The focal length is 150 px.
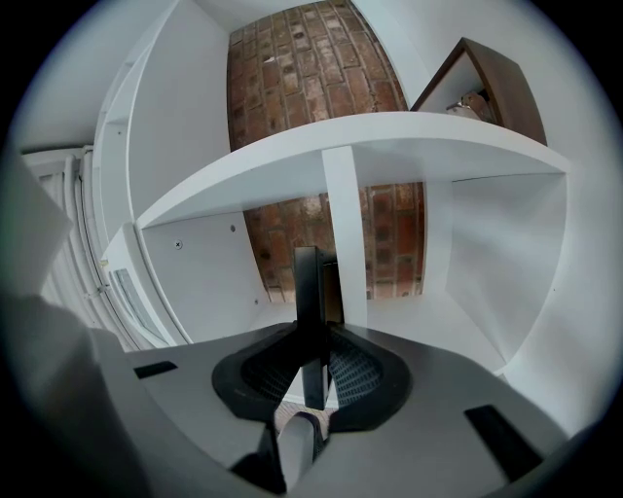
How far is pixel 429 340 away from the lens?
0.182 m

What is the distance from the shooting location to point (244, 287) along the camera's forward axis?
30.8 centimetres

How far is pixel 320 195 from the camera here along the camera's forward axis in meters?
0.360

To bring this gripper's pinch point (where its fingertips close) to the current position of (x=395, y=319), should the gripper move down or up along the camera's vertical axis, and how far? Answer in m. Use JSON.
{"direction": "down", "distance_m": 0.088}

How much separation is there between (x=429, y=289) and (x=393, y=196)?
23.9 cm

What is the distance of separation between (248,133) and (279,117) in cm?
10.2

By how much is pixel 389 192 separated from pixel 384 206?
39 mm

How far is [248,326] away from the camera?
29.5 centimetres

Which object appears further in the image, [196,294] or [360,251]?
[196,294]

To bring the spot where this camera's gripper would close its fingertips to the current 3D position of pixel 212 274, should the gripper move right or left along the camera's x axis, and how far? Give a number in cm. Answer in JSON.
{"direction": "left", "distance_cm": 17.1}

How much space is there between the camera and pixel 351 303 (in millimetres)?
83

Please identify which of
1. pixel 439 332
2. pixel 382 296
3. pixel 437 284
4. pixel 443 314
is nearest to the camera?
pixel 439 332

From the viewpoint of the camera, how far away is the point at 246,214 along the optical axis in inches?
16.15

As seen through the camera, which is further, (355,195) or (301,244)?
(301,244)

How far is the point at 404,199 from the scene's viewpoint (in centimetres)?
31.9

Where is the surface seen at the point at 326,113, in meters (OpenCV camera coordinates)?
(0.032, -0.338, 0.290)

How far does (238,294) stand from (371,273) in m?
0.340

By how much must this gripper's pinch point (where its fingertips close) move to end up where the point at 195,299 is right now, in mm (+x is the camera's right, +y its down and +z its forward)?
(-178, 26, 80)

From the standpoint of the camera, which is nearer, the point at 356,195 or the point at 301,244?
the point at 356,195

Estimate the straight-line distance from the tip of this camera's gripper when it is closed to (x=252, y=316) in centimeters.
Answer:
27.1

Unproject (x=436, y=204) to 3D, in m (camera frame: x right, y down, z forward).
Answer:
(0.249, -0.089, 0.241)

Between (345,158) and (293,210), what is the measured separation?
1.093 feet

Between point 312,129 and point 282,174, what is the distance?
4.5 cm

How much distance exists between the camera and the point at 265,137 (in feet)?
1.098

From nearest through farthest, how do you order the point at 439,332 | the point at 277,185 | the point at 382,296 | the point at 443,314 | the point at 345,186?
1. the point at 345,186
2. the point at 277,185
3. the point at 439,332
4. the point at 443,314
5. the point at 382,296

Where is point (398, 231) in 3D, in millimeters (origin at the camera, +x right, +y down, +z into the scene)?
(217, -45, 345)

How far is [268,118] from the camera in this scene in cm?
31.6
